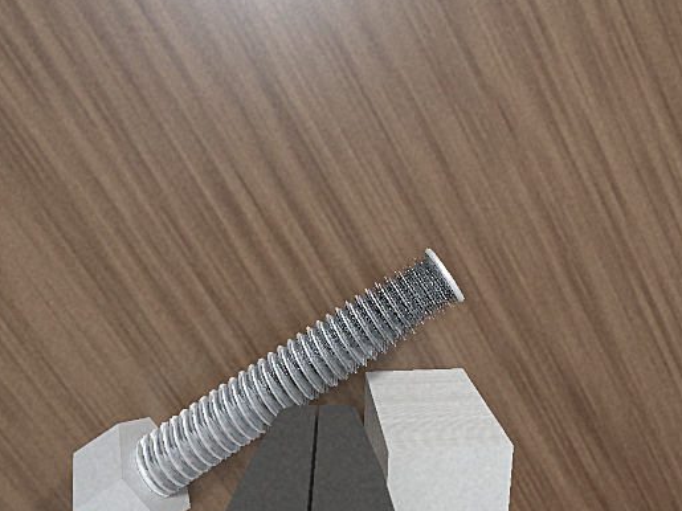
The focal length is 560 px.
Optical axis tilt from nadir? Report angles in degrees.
16
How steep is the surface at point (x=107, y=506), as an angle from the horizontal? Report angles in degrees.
0
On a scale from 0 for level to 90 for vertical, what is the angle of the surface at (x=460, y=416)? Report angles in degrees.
90
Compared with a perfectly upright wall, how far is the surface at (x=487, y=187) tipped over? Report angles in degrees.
90
